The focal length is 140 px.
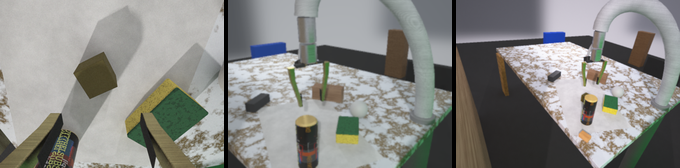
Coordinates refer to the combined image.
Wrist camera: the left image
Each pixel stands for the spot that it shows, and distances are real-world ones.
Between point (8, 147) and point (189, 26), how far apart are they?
169.9 centimetres

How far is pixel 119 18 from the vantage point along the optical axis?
183 millimetres

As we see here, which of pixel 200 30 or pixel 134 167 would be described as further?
pixel 134 167

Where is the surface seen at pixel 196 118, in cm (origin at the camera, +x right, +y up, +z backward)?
(12.3, -4.9, -20.7)

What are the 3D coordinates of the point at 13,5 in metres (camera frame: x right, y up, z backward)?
(-0.119, 0.095, -0.173)

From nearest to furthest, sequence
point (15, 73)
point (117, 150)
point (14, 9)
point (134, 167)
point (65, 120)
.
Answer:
1. point (14, 9)
2. point (15, 73)
3. point (65, 120)
4. point (117, 150)
5. point (134, 167)

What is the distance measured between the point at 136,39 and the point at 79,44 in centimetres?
7.8

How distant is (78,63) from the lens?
20.6 cm

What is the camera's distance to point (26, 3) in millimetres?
173

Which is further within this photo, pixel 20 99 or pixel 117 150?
pixel 117 150

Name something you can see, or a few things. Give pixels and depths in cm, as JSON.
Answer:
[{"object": "block", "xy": [96, 75], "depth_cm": 17.2}, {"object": "sponge", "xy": [167, 112], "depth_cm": 20.1}]

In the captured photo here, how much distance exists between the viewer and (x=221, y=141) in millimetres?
282

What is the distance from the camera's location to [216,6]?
18.0 centimetres

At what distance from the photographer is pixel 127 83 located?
0.22 m

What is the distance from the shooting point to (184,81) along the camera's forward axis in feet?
0.73

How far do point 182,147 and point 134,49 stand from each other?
8.80 inches

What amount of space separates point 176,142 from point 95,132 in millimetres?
160

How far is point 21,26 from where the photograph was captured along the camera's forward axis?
18.3 cm
